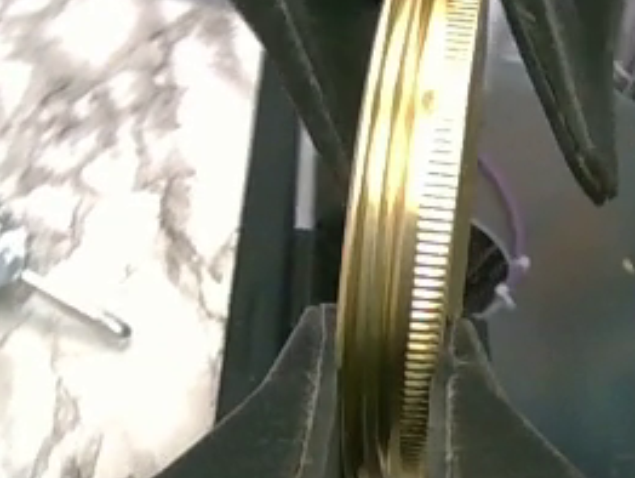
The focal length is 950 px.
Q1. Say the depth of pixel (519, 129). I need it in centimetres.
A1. 76.4 centimetres.

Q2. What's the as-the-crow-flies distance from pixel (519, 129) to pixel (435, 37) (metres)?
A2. 0.664 metres.

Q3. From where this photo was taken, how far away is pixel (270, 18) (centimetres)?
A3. 16.7 centimetres.

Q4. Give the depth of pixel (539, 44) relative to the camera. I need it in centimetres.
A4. 14.8 centimetres.

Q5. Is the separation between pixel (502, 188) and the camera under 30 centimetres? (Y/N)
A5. N.

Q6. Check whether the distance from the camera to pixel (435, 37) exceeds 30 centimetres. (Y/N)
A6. N.

